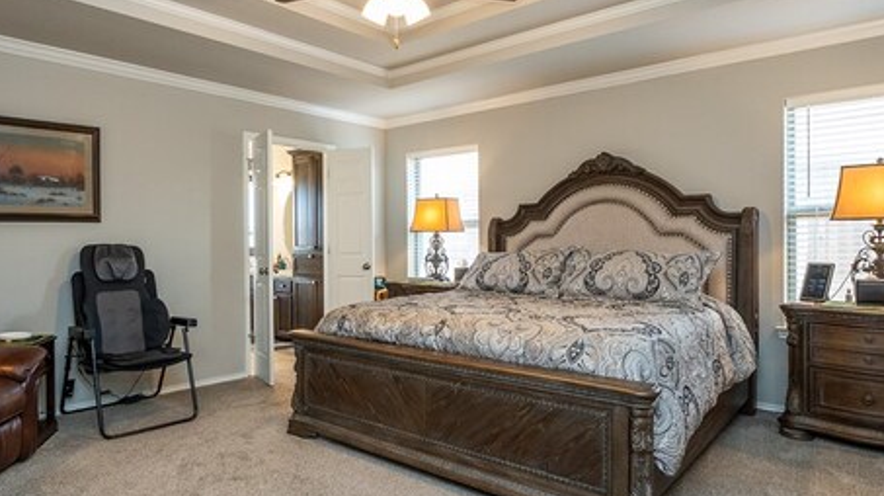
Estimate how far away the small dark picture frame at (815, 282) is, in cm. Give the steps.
Edges: (820, 262), (813, 302)
Real size ≈ 24.8 cm
Size in the image = √((820 - 813)² + (302 - 262)²) = 41 px
Focal length ≈ 600 px
Distance = focal length · real size / size in the image = 600 · 24.8 / 41 = 362.9 cm
